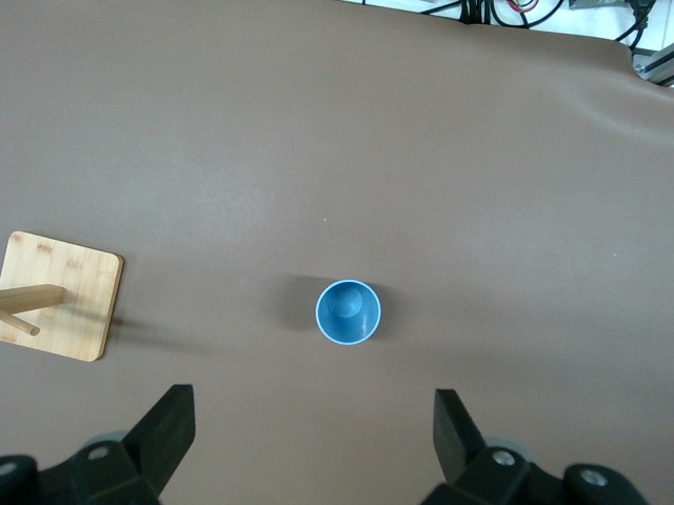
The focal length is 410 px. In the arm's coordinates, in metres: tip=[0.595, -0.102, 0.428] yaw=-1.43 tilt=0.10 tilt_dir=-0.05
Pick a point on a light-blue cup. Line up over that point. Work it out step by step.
Light-blue cup: at (348, 307)
Going straight down, the gripper lands at: (328, 304)
Error right in the picture: about 0.028 m
Error up in the picture: about -0.006 m
Picture right, in the arm's axes = (cos(yaw), sin(yaw)) = (cos(-1.43), sin(-1.43)) = (0.140, -0.990)
Picture up, in the arm's axes = (-sin(yaw), cos(yaw)) = (0.990, 0.140)
Move = error right * picture right + error up * picture up = 0.028 * (0.140, -0.990) + (-0.006) * (0.990, 0.140) = (-0.002, -0.029) m
New position = tip + move = (0.595, -0.102) + (-0.002, -0.029) = (0.593, -0.131) m
Length of the move = sqrt((-0.002)^2 + (-0.029)^2) = 0.029 m
Lined up already (within 0.02 m)? 0.029 >= 0.02, so no
